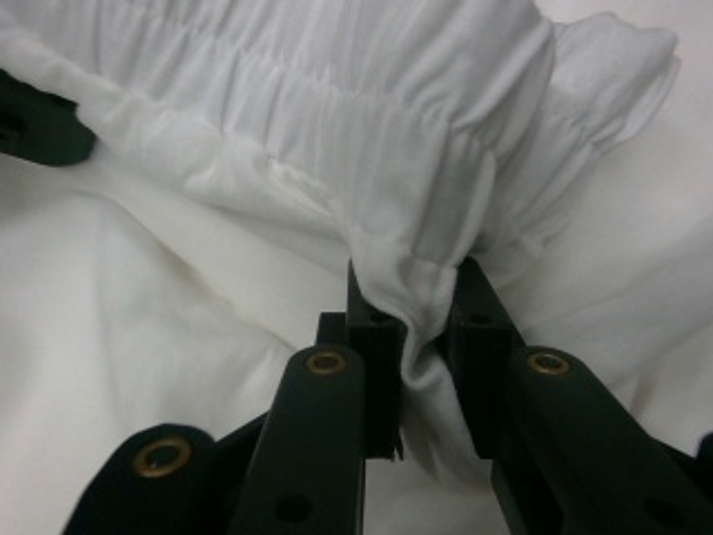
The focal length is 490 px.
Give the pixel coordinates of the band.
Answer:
[368,123]

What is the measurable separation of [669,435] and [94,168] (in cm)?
18.9

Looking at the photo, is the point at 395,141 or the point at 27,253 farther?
the point at 27,253

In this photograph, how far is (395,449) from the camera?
83mm

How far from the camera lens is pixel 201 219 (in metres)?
0.153

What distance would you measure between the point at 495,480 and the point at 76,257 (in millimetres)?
144

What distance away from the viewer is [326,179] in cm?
10.8

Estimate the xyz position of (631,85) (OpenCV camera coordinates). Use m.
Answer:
(0.064, -0.042, 0.111)

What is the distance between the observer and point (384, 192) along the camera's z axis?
0.087 meters

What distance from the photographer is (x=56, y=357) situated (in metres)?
0.132

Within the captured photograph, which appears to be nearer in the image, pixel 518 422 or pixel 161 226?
pixel 518 422

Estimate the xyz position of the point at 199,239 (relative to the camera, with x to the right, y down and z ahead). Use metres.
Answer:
(-0.049, -0.009, 0.151)

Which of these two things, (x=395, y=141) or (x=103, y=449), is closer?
(x=395, y=141)

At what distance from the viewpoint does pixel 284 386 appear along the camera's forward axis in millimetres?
68

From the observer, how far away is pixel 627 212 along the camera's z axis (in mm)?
148

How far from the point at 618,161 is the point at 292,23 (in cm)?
11.5

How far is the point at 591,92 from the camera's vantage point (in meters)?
0.112

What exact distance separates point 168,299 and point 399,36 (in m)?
0.098
